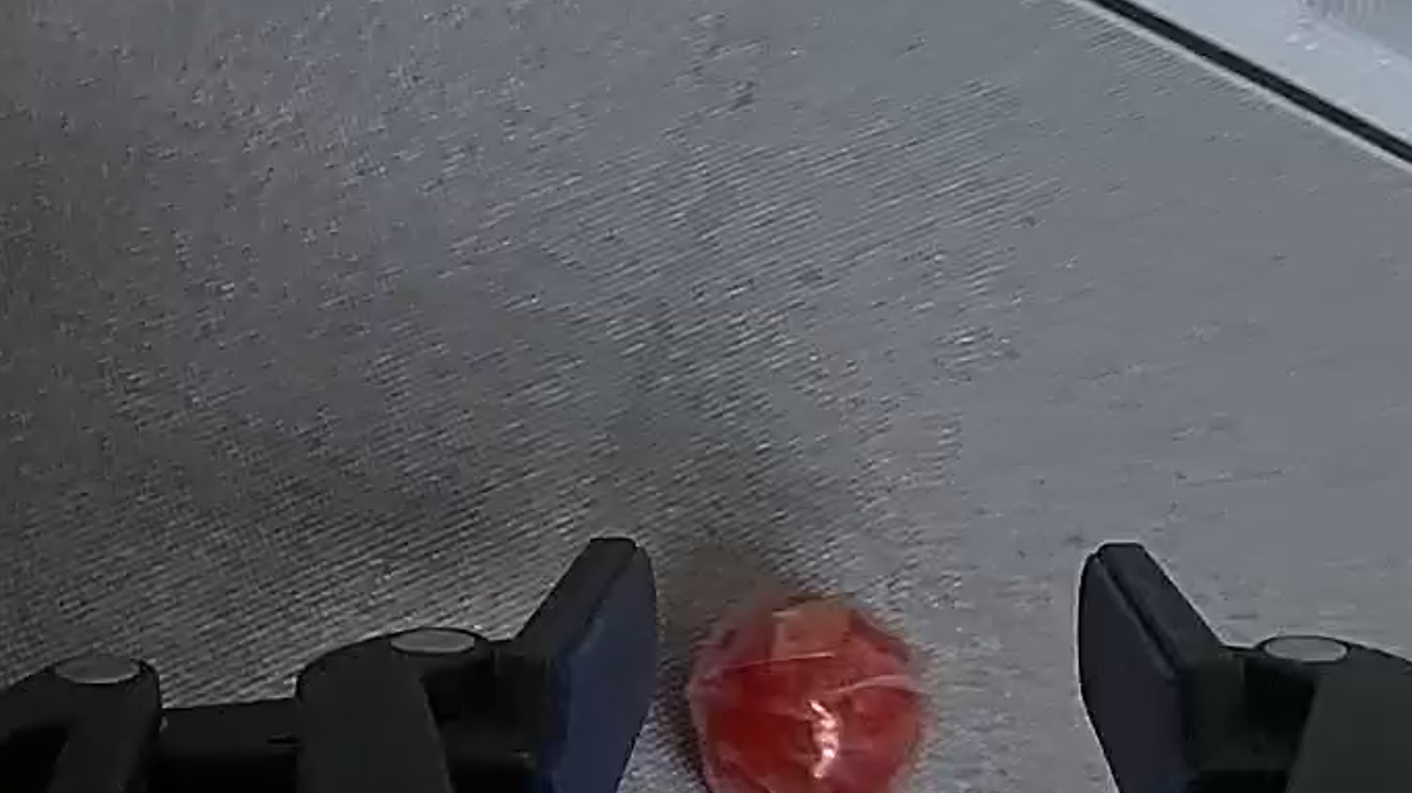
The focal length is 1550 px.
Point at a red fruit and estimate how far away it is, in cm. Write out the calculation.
Pixel: (812, 713)
Edge pixels: (697, 744), (922, 688)
Span in pixels = √((922 − 697)² + (744 − 688)²) = 232 px
Actual span ≈ 3.0 cm
Distance from the camera = focal length × actual span ÷ span in pixels = 1550 × 3.0 ÷ 232 = 20.0 cm
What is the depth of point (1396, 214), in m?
0.299
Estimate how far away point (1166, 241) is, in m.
0.274
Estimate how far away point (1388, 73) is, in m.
0.313
